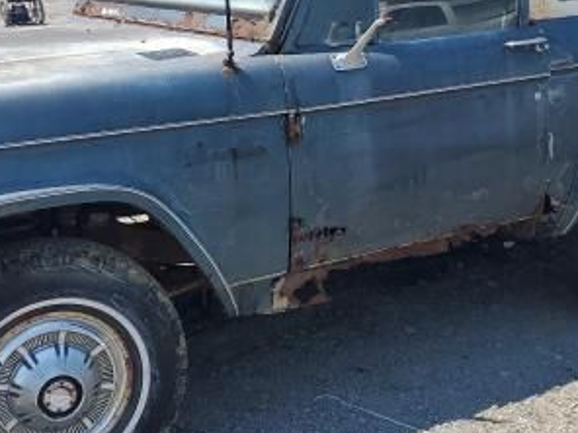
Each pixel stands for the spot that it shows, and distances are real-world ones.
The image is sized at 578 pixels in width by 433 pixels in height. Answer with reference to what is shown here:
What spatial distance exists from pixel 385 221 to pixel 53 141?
137cm

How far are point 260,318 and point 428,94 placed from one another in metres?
1.56

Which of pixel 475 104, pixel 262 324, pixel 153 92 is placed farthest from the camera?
pixel 262 324

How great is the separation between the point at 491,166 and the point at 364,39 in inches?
33.2

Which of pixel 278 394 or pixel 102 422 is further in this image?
pixel 278 394

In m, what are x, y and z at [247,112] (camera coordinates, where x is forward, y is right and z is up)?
(3.53, -0.15, 0.36)

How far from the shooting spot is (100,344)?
3437mm

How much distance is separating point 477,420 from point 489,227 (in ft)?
2.68

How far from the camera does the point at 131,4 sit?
4.60 meters

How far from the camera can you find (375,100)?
12.4 feet

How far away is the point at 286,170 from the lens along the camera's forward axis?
143 inches

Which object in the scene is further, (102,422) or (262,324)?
(262,324)

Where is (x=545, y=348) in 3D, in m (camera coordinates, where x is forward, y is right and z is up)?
(4.63, 1.15, -0.59)

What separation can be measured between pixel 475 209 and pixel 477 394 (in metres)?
0.75

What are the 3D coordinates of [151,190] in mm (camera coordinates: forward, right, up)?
(3368, -458, 88)

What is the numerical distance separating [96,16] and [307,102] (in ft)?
5.27

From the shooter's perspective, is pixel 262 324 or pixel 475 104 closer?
pixel 475 104

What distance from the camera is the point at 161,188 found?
339 centimetres

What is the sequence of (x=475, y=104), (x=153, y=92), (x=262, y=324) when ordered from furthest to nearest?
(x=262, y=324)
(x=475, y=104)
(x=153, y=92)

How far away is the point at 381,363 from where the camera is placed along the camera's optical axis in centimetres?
448

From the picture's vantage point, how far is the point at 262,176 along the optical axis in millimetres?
3588

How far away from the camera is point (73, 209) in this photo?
349cm

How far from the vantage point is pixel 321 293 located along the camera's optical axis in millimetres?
3936
